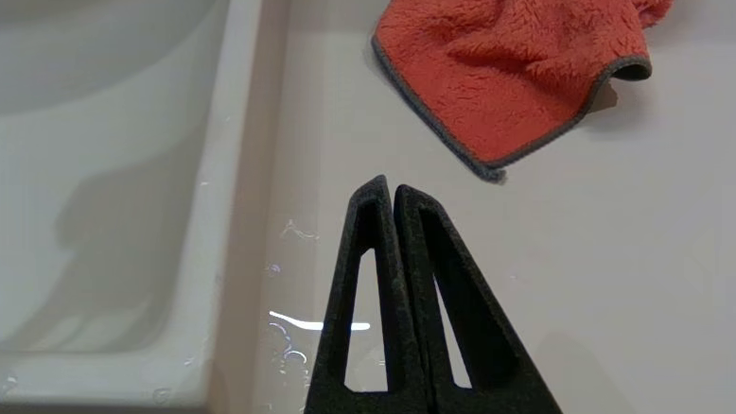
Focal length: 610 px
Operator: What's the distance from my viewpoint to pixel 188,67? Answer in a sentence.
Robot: Along the camera's viewing axis, pixel 188,67 is 335 millimeters out.
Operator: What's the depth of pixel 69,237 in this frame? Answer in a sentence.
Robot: The z-distance from the camera to pixel 69,237 is 303 millimeters.
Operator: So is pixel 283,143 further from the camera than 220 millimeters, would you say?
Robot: yes
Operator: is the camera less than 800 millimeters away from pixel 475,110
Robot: yes
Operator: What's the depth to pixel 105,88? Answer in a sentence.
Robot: Measured from the camera, pixel 105,88 is 360 millimeters away.
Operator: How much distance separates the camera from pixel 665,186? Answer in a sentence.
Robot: From the lens, pixel 665,186 is about 296 millimeters away.
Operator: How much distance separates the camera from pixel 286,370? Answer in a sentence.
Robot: The depth of pixel 286,370 is 244 millimeters.
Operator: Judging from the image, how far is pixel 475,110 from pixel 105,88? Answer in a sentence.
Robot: A straight line from pixel 475,110 to pixel 105,88 would be 218 millimeters long.
